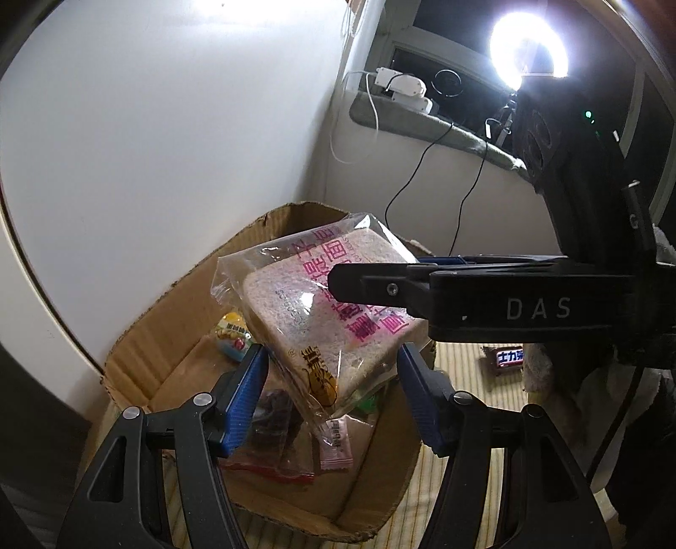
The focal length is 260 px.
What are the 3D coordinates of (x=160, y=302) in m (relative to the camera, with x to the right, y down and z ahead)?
(-0.109, 0.014, 0.138)

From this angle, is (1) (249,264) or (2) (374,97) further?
(2) (374,97)

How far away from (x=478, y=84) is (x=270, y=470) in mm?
1684

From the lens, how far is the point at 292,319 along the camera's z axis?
0.114 meters

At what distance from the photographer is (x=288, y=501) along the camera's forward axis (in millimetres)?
117

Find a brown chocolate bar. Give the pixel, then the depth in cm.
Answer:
(505,359), 23.2 cm

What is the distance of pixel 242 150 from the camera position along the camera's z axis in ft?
0.844

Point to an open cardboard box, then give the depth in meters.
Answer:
(169, 304), 0.146 meters

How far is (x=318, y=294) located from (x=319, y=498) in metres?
0.132

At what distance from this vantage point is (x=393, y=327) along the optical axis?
0.122m

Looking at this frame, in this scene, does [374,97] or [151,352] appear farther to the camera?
[374,97]

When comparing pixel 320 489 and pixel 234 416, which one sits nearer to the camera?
pixel 234 416

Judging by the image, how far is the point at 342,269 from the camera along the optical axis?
11.4 centimetres

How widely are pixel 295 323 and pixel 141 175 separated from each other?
0.146 metres

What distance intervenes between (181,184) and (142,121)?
3.00 inches

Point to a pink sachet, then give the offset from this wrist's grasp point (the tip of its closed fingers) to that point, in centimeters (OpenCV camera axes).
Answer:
[336,444], offset (0.3, 7.5, 1.9)

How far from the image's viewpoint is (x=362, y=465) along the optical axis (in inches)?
5.71

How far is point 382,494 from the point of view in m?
0.102

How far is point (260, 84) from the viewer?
0.221 m

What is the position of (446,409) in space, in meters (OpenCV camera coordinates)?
(0.036, 0.041, 0.070)
